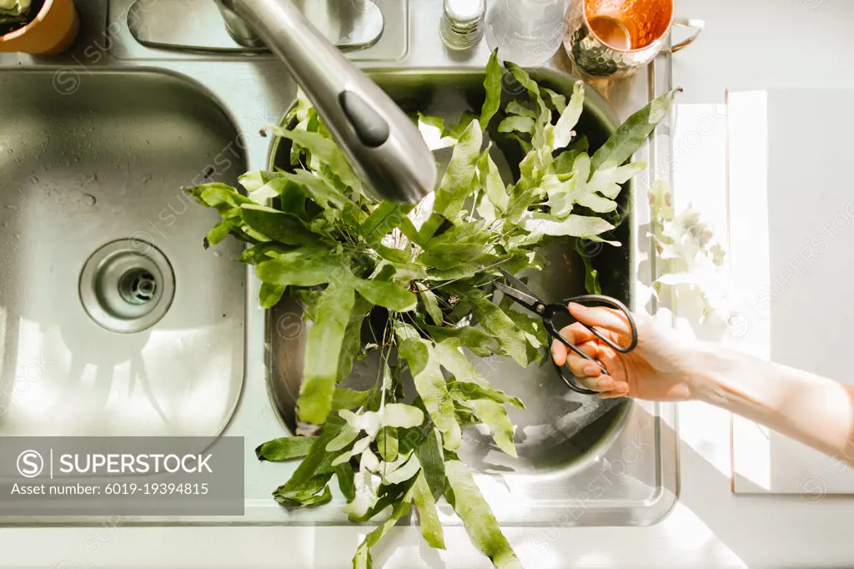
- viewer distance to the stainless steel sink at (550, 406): 28.3 inches
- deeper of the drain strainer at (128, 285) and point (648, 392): The drain strainer at (128, 285)
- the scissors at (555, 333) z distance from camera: 23.7 inches
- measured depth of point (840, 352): 26.2 inches
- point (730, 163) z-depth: 26.6 inches
